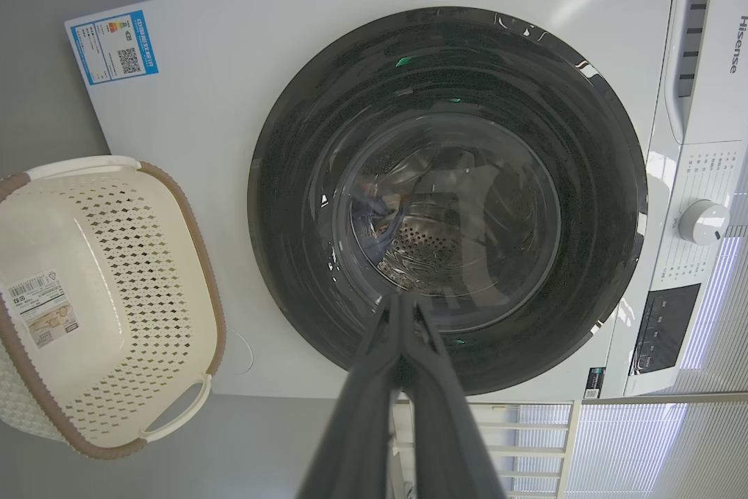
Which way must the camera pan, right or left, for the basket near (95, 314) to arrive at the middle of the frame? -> left
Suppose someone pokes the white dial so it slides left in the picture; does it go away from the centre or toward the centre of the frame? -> toward the centre
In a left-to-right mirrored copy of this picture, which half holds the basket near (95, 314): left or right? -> right
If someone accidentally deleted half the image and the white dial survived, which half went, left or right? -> left
